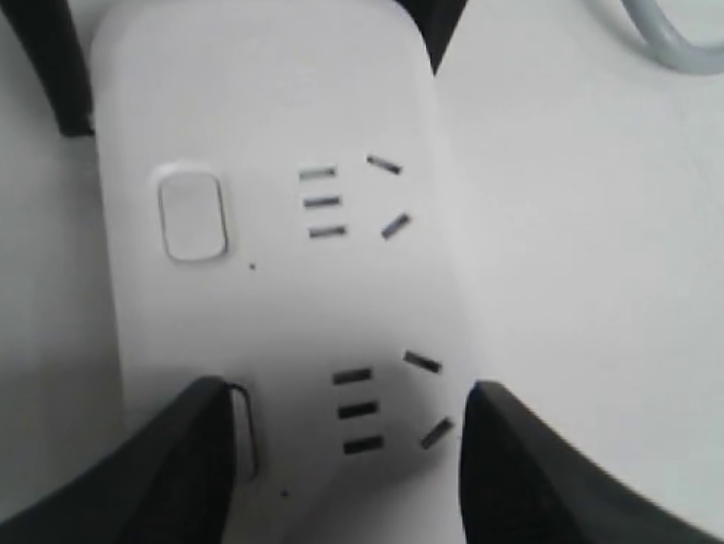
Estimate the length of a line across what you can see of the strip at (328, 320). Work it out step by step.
Actual size ≈ 6.9 cm
Opposite edges: (119, 343), (482, 304)
Size in the image = √((482 - 119)² + (343 - 304)²) = 365 px
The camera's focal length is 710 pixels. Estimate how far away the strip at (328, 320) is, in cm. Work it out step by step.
Depth = focal length × actual size / size in the image = 710 × 6.9 / 365 = 13.4 cm
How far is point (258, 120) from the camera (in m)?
0.139
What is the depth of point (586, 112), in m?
0.188
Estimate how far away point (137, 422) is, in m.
0.123
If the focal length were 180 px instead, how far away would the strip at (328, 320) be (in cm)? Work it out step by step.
Depth = focal length × actual size / size in the image = 180 × 6.9 / 365 = 3.4 cm
